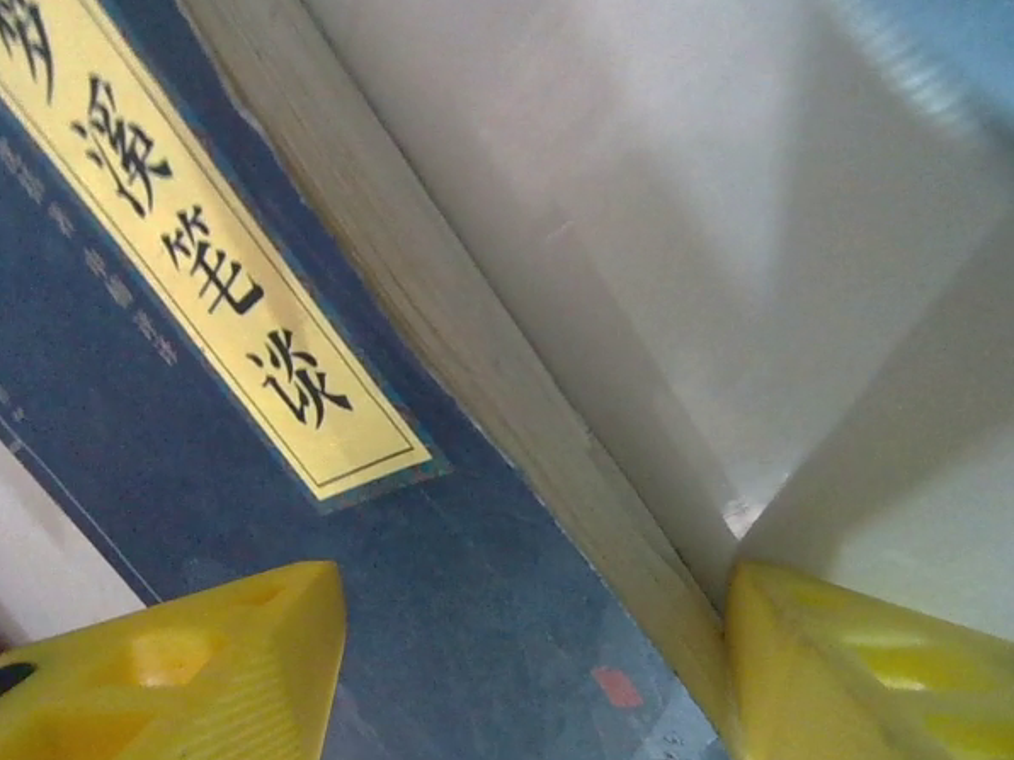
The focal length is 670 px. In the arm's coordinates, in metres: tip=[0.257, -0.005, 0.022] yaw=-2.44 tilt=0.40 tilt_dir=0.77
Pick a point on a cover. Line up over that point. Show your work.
Cover: at (187, 459)
Where the gripper would land: (533, 596)
Offset right in the picture ≈ -0.066 m
Offset up in the picture ≈ 0.002 m
Picture right, in the arm's axes = (cos(yaw), sin(yaw)) = (cos(-2.44), sin(-2.44)) = (-0.764, -0.645)
Picture up, in the arm's axes = (-sin(yaw), cos(yaw)) = (0.645, -0.764)
Move = offset right × picture right + offset up × picture up = -0.066 × (-0.764, -0.645) + 0.002 × (0.645, -0.764) = (0.052, 0.041) m
Goal = tip + move = (0.257, -0.005) + (0.052, 0.041) = (0.309, 0.036) m
Length of the move = √(0.052² + 0.041²) = 0.066 m
Lined up before moving (within 0.02 m)? 0.066 ≥ 0.02, so no
